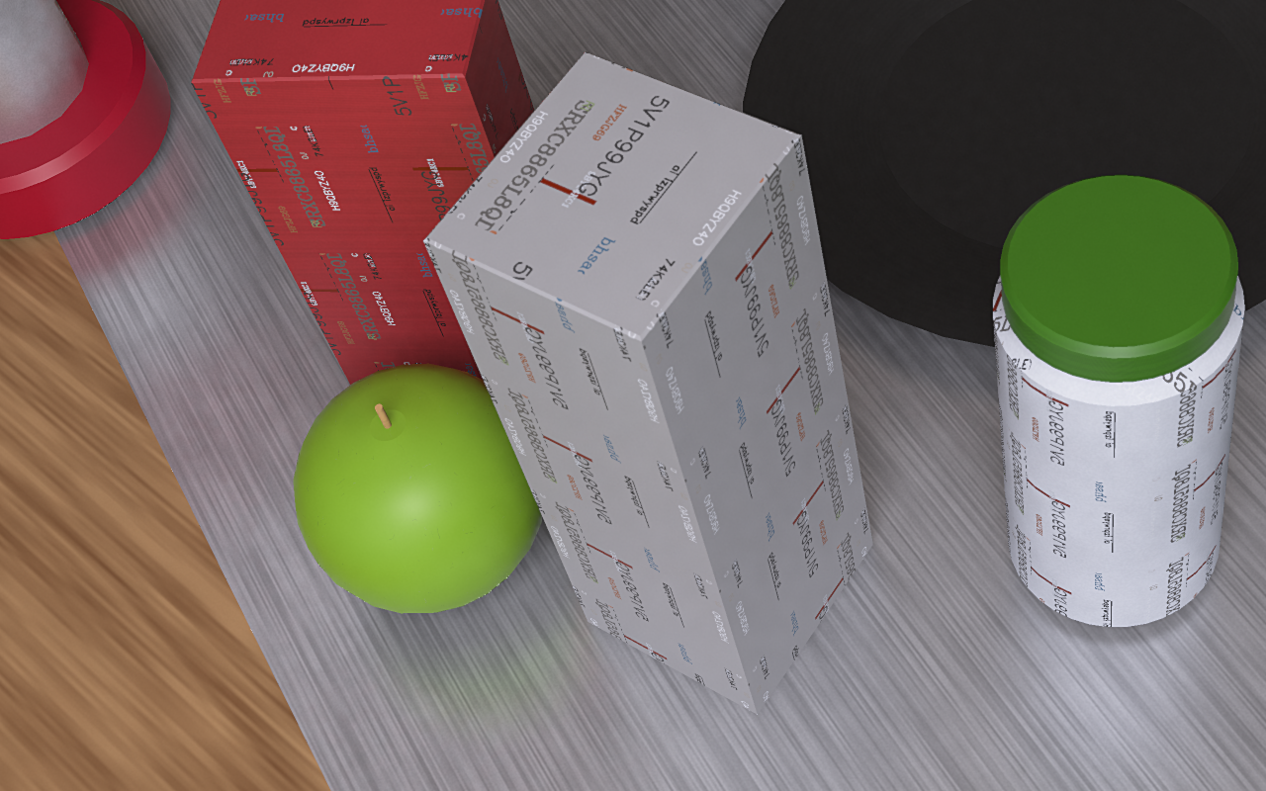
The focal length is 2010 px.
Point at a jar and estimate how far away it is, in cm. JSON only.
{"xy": [1117, 395], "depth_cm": 52.3}
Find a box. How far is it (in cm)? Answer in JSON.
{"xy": [667, 368], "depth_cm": 48.7}
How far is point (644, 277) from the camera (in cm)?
48.0
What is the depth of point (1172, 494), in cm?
56.3
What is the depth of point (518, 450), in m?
0.577
